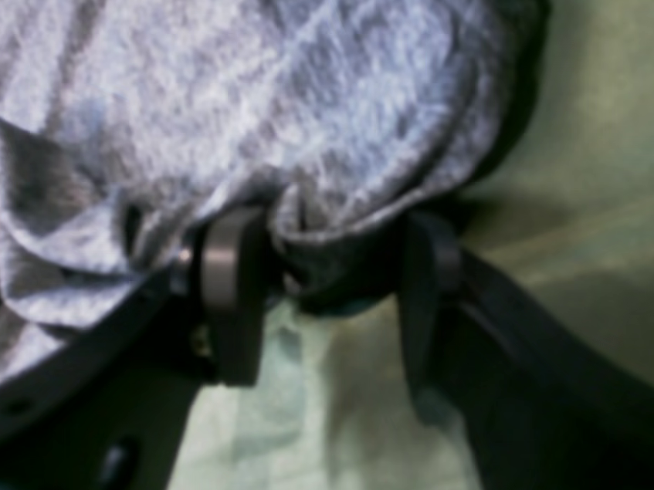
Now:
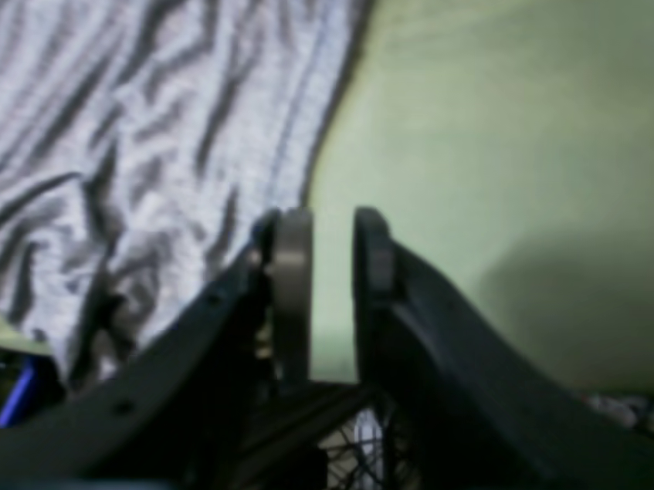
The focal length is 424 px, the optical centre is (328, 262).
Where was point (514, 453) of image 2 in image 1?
on the gripper
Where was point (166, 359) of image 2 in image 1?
on the gripper
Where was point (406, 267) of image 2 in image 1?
on the gripper
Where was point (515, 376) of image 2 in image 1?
on the gripper
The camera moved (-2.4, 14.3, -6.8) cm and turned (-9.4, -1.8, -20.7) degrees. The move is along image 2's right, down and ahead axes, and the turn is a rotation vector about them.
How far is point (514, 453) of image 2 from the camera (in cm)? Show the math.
Same point in image 1: it moves with the camera, so can't triangulate
Depth ≈ 5.2 cm
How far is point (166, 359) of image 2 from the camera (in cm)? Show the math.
Same point in image 1: it moves with the camera, so can't triangulate
Depth ≈ 6.9 cm
